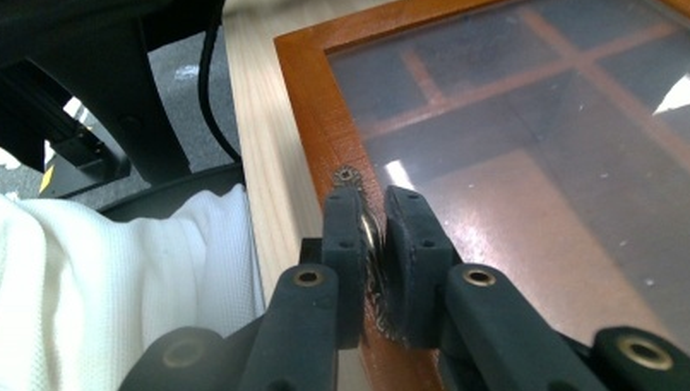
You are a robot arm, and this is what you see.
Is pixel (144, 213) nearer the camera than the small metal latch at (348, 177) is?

Nope.

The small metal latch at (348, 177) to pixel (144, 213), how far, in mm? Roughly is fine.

Roughly 361 mm.

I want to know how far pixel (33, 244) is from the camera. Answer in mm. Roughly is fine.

Roughly 253 mm.

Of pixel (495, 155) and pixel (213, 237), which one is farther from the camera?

Pixel (213, 237).

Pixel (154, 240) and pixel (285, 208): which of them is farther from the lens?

Pixel (154, 240).

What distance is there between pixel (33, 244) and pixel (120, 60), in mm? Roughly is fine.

Roughly 188 mm.

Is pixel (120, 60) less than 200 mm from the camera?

Nope.

